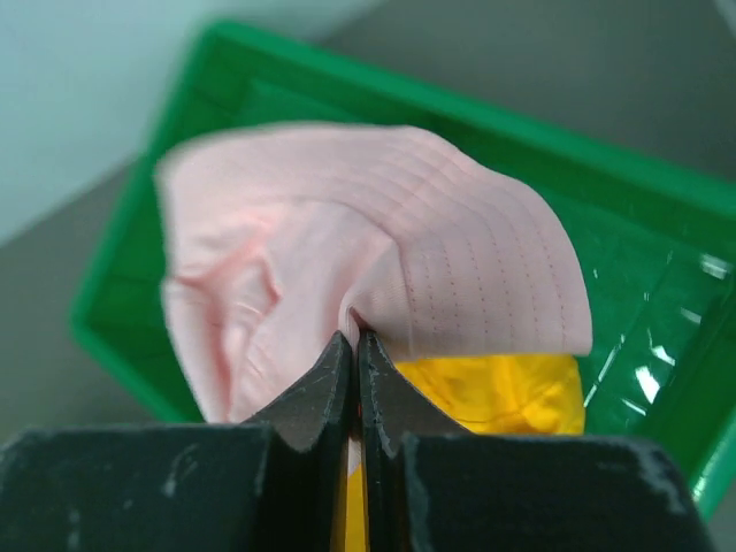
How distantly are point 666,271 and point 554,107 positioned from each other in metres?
0.12

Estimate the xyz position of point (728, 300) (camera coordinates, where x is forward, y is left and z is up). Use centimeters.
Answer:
(22.9, -18.5, -1.1)

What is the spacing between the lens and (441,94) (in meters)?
0.25

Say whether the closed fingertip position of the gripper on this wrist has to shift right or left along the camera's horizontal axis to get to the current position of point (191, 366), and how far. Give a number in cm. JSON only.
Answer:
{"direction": "left", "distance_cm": 7.6}

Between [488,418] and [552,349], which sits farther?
[488,418]

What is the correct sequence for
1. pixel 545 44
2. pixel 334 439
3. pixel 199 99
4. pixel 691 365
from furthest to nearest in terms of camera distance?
pixel 199 99 → pixel 545 44 → pixel 691 365 → pixel 334 439

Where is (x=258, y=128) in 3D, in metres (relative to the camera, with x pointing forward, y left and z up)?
(0.372, 0.091, 0.126)

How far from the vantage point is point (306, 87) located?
333mm

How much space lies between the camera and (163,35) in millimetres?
311

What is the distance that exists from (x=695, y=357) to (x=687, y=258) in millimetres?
53

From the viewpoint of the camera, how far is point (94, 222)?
44.8 cm

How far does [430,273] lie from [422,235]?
17mm

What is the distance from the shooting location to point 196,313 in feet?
0.70

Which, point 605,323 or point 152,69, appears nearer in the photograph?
point 605,323

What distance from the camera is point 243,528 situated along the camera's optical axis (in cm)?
3.0

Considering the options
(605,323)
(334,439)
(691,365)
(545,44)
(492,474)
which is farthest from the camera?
(545,44)

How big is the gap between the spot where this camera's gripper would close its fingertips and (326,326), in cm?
1.4

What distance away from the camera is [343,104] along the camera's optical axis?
32.2 centimetres

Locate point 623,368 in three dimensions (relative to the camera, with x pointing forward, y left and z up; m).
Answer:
(0.248, -0.142, -0.049)

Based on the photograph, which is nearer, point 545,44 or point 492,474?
point 492,474

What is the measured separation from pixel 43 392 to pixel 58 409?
3.0 cm

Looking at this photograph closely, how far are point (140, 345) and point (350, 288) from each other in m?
0.26

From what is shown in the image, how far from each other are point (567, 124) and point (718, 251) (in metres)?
0.11

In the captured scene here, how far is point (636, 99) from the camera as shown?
0.27 m

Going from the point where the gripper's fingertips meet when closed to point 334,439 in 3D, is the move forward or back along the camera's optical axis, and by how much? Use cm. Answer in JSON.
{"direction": "back", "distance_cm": 8.2}

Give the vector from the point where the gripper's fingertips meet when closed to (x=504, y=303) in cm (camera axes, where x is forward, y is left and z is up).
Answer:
(0.4, -5.0, 1.2)

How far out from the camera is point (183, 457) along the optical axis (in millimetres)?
33
